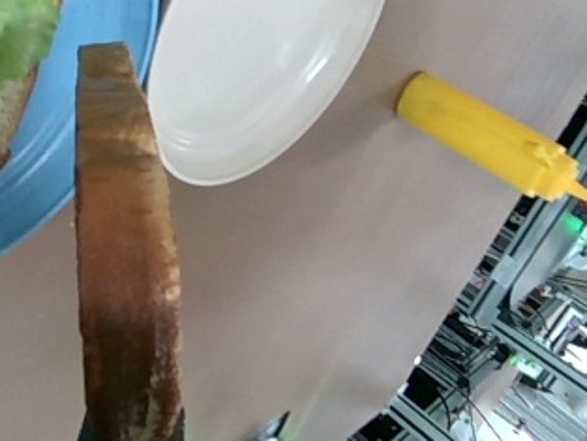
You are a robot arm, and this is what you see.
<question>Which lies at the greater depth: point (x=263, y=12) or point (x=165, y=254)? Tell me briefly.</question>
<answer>Probably point (x=263, y=12).</answer>
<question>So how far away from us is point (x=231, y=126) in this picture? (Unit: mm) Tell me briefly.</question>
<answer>Roughly 452 millimeters from the viewpoint.</answer>
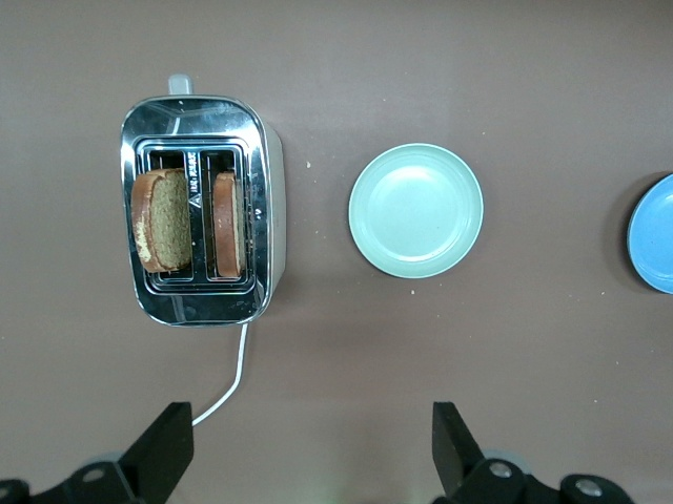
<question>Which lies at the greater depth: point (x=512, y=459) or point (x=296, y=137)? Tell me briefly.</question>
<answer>Probably point (x=512, y=459).</answer>
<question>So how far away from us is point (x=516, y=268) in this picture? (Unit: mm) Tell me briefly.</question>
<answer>Roughly 641 millimeters from the viewpoint.</answer>
